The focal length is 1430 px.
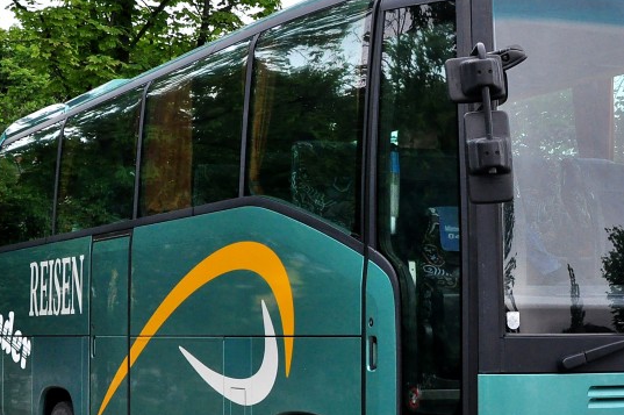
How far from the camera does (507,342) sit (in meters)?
5.80

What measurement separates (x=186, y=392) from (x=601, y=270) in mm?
3743

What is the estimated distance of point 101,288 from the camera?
10.7 metres

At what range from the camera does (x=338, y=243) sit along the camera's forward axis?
22.9ft

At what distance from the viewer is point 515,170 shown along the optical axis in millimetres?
6036

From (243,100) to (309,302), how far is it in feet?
5.57

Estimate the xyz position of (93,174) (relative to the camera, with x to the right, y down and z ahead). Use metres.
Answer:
(-1.68, -0.25, 11.29)

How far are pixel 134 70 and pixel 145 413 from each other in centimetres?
1054

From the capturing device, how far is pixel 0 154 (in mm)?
14352

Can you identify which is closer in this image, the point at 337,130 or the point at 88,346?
the point at 337,130

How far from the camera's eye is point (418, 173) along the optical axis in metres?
6.42

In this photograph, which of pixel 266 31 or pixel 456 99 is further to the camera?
pixel 266 31

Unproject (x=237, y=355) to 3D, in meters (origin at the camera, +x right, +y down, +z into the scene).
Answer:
(-0.42, 0.84, 8.15)

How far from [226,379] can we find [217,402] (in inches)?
7.6

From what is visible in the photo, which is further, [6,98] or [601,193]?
[6,98]

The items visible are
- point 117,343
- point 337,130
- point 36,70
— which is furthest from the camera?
point 36,70

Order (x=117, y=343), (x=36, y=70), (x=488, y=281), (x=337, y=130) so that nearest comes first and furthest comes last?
(x=488, y=281), (x=337, y=130), (x=117, y=343), (x=36, y=70)

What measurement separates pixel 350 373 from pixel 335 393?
0.19 metres

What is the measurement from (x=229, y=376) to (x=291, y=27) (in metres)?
2.01

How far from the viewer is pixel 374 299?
6.57 metres

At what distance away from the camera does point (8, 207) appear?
1367 centimetres

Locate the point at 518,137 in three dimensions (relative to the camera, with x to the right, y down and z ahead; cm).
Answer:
(88, -30, 606)

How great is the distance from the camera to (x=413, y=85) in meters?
6.57
